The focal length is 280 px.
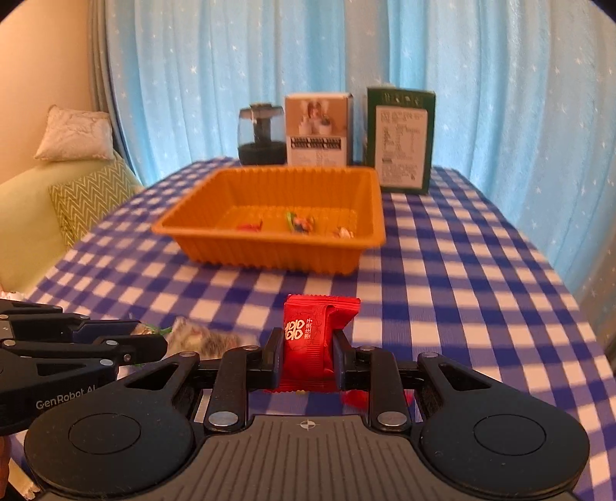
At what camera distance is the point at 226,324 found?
275 millimetres

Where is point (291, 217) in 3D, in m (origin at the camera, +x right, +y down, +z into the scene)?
(-0.023, -0.070, 0.406)

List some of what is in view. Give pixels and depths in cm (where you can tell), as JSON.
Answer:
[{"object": "white box", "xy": [317, 128], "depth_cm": 56.0}, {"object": "red snack packet", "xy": [314, 331], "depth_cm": 13.5}, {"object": "dark glass jar", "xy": [263, 133]}, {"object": "green box", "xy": [400, 139], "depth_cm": 46.7}, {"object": "orange ribbed tray", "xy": [230, 251], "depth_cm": 33.0}, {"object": "blurred wrapper", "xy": [200, 339], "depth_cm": 23.1}]

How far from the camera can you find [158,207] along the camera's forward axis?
1.712 ft

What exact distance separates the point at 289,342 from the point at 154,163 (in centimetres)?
148.4

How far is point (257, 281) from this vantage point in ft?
1.08

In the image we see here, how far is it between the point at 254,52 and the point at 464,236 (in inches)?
34.26

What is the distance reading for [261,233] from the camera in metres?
0.29

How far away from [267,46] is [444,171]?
683mm

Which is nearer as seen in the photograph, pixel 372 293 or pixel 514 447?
pixel 514 447

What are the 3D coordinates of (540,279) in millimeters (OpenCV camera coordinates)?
(324, 17, 302)

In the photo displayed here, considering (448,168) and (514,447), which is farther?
(448,168)

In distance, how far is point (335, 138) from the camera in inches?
22.12

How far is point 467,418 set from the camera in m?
0.05

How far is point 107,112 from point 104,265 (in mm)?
1396

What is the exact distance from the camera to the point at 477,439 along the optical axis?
0.04 m

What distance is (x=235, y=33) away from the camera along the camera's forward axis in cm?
73.6
